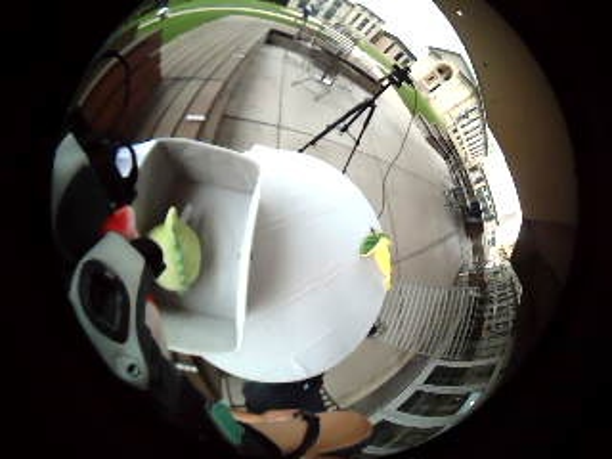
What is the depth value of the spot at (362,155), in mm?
Approx. 1685 millimetres.
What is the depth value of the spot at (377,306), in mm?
Approx. 505 millimetres.
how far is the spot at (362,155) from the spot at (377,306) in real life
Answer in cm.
Approx. 171.7 centimetres.
